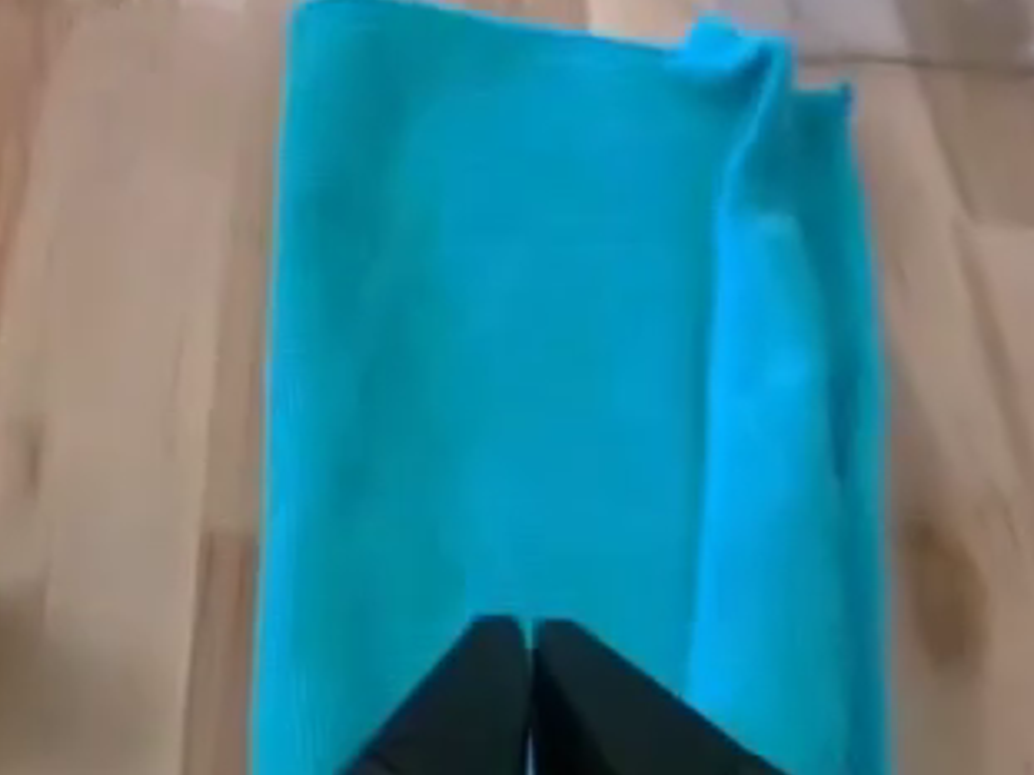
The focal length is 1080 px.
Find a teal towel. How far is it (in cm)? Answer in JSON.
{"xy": [576, 337], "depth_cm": 23.4}
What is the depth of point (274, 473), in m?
0.210
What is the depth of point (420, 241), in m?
0.239
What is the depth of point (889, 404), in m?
0.243
